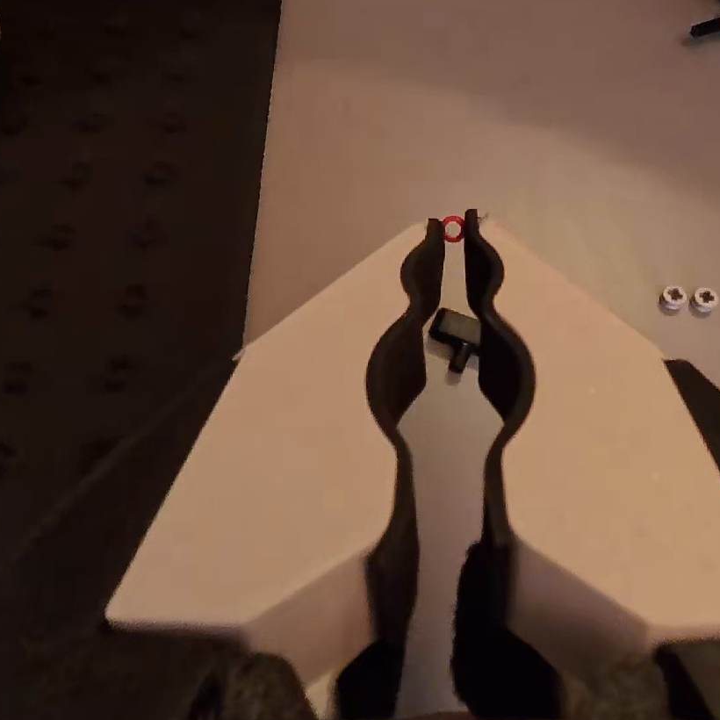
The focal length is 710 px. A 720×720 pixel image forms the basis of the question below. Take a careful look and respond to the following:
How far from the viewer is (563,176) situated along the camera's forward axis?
223 mm

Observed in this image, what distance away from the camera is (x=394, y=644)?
0.169 meters

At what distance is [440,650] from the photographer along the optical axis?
16.9cm

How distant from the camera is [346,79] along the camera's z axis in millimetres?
244

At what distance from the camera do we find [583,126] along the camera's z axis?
23.1cm

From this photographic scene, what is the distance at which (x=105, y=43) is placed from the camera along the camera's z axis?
0.747 ft

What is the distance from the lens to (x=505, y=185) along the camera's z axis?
0.729ft
